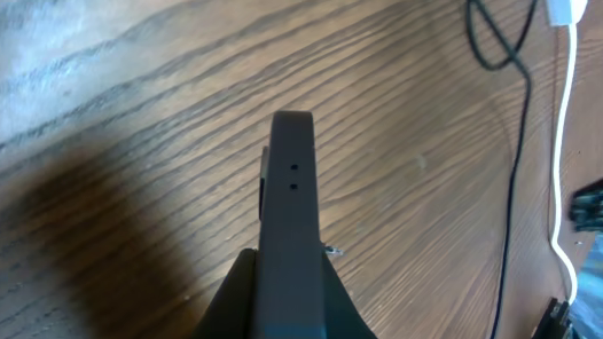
Please report the distance between the fingertips and the phone at (290, 217). (Unit: m)
=> 0.020m.
